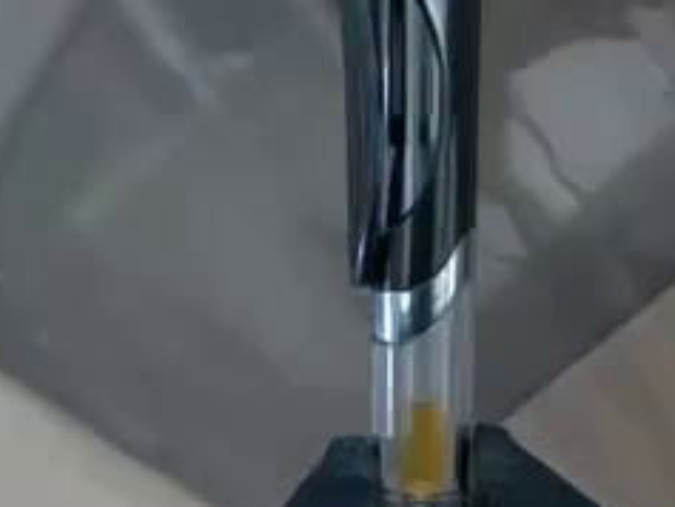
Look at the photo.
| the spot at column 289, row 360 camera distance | 204 mm. |
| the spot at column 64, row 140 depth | 187 mm. |
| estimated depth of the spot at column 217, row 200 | 187 mm. |
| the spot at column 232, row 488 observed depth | 229 mm. |
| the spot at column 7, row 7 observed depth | 175 mm. |
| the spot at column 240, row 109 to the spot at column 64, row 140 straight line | 38 mm. |
